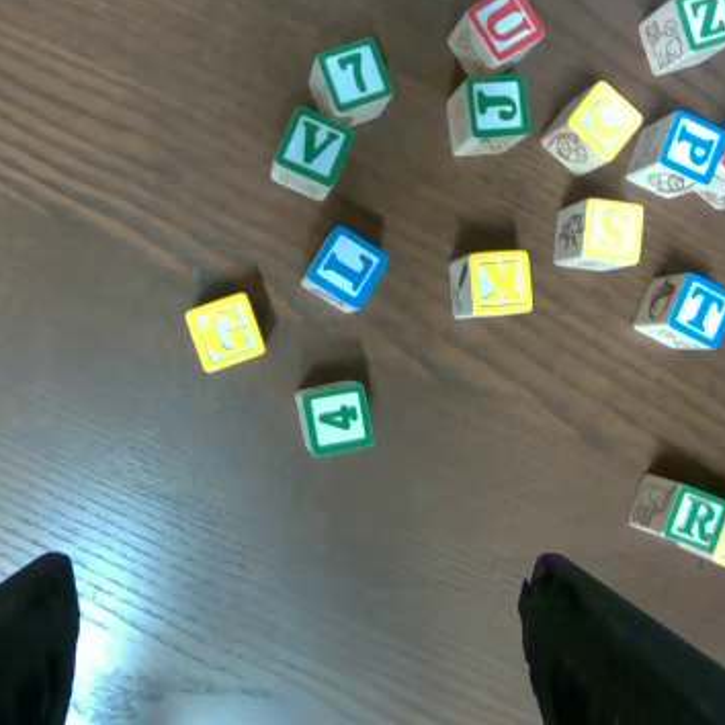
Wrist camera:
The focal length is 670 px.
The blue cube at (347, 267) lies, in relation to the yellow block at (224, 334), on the right side of it in the image.
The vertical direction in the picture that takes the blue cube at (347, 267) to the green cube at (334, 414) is down.
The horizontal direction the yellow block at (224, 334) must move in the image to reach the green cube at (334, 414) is right.
